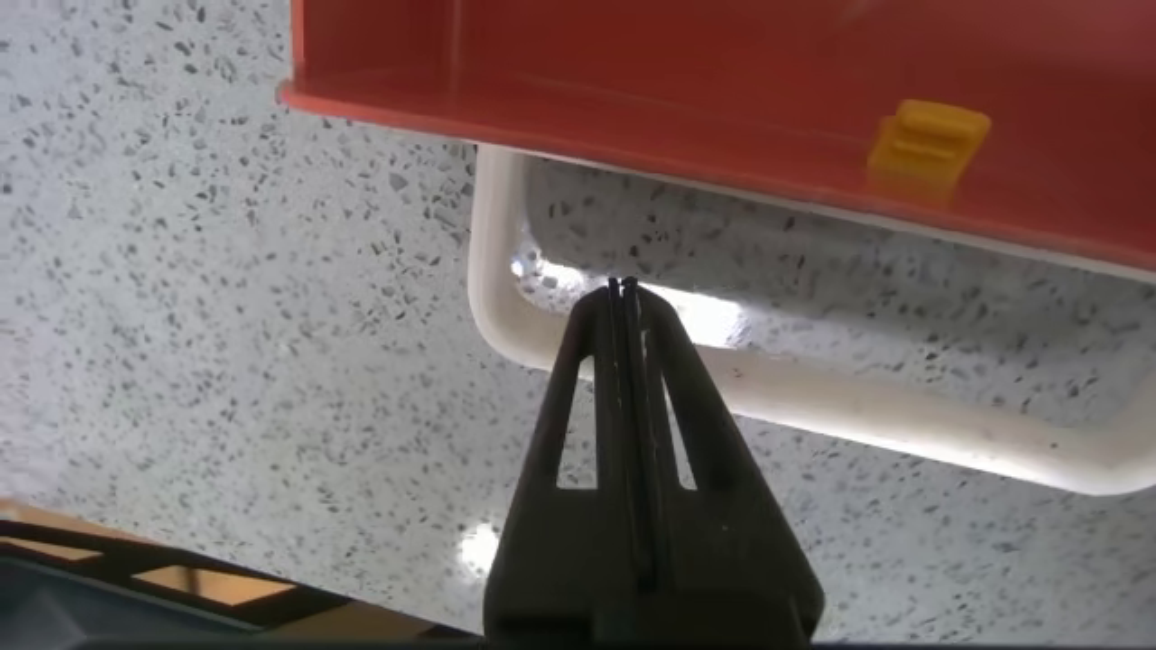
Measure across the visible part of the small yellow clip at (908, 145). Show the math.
Physical size ≈ 1.8 cm
Edge pixels: (876, 134), (964, 166)
Size in pixels = √((964 - 876)² + (166 - 134)²) = 94 px
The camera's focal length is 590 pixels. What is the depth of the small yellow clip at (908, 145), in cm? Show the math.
Distance = focal length · physical size / size in pixels = 590 · 1.8 / 94 = 11.3 cm
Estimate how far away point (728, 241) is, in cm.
14.9
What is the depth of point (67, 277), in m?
0.186
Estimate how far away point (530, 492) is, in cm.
7.6
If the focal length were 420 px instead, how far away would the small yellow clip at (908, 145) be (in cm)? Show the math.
Distance = focal length · physical size / size in pixels = 420 · 1.8 / 94 = 8.0 cm
